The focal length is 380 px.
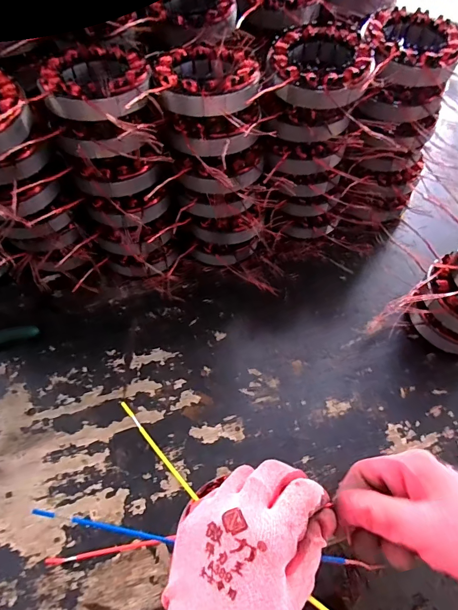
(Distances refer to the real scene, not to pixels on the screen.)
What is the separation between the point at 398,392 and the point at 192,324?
209 mm

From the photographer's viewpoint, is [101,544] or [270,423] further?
[270,423]

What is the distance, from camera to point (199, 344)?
37.5 cm

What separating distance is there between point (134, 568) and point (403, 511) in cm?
18.9

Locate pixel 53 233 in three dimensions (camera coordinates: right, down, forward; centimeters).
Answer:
(-16.4, -6.7, 35.3)

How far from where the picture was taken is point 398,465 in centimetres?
25.2

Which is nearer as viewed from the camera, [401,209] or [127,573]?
[127,573]

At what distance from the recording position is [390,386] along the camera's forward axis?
35.6 centimetres

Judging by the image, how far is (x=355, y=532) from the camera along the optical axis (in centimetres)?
25.4

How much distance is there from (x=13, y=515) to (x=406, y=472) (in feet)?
0.942

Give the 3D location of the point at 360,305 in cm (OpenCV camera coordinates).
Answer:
(14.3, 0.1, 41.2)

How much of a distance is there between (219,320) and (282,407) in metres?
0.108

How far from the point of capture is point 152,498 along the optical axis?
297 mm

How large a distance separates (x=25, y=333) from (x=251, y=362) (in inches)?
8.78

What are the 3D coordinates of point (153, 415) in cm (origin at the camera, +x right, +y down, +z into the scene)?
(-6.7, 9.8, 33.5)

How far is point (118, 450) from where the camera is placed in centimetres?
31.7

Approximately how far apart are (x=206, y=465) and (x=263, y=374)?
0.097m

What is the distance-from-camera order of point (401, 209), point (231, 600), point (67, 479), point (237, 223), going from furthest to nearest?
point (401, 209) > point (237, 223) > point (67, 479) > point (231, 600)

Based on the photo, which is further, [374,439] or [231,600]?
[374,439]

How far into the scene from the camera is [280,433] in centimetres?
32.8

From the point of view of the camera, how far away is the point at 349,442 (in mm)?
326

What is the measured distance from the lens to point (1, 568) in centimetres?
26.7

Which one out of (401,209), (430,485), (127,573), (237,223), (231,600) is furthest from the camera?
(401,209)
